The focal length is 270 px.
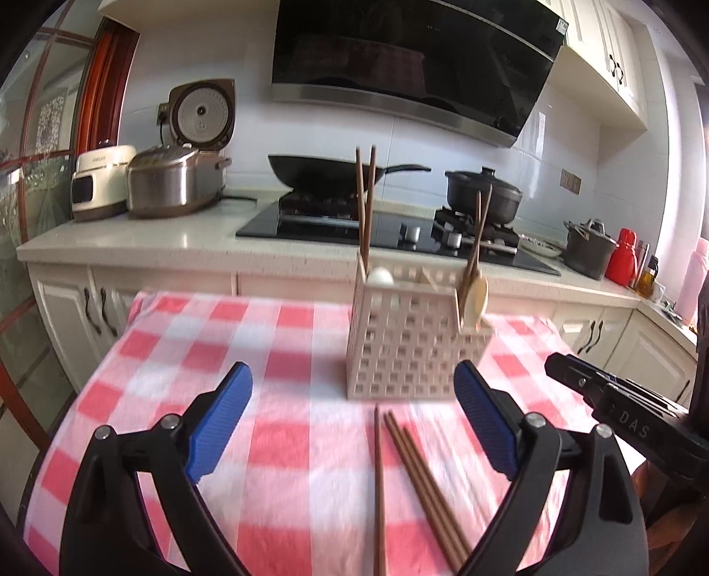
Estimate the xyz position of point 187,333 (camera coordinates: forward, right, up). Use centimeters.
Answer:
(34.3, -24.2, -6.1)

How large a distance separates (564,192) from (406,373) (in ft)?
4.556

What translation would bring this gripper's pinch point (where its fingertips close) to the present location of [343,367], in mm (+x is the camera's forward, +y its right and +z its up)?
(210, -13, -62)

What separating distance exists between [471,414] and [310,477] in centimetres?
17.3

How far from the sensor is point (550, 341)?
1.494ft

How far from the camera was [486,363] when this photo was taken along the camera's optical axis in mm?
376

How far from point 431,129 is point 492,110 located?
254 mm

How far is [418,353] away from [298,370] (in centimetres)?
14.9

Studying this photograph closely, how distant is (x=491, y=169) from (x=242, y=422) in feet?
2.735

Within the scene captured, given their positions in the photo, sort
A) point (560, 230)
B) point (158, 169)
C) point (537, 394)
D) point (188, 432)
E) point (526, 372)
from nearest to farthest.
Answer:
point (188, 432) < point (537, 394) < point (526, 372) < point (158, 169) < point (560, 230)

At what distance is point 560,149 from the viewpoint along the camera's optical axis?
0.916 m

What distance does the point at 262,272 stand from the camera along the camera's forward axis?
0.423 meters

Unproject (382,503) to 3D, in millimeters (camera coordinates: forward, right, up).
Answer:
(176, 24, -175)

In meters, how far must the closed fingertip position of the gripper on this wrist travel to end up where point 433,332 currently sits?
0.140

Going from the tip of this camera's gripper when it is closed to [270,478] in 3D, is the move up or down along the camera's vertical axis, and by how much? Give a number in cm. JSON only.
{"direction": "down", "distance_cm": 12.6}

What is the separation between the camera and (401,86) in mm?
681

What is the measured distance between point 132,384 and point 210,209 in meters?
0.587

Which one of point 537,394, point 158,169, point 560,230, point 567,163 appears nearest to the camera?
point 537,394

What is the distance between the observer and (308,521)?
0.157m

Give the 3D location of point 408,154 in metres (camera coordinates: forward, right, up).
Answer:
(0.910, 0.202, 0.505)

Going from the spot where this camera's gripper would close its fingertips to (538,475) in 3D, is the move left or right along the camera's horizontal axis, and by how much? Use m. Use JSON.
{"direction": "right", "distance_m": 0.049}

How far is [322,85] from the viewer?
67.6cm

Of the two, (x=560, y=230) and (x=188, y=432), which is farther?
(x=560, y=230)

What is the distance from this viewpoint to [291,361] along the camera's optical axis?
33.5 centimetres

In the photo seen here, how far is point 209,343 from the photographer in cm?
33.5

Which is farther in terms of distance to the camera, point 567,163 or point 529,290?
point 567,163

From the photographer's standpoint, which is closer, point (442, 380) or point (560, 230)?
point (442, 380)
